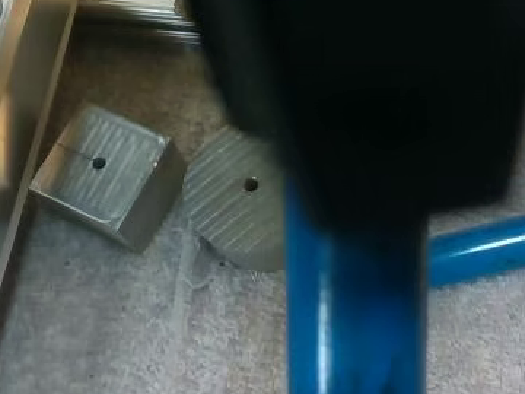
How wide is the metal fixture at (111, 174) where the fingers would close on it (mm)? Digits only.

48

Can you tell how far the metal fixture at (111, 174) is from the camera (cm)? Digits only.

32.1

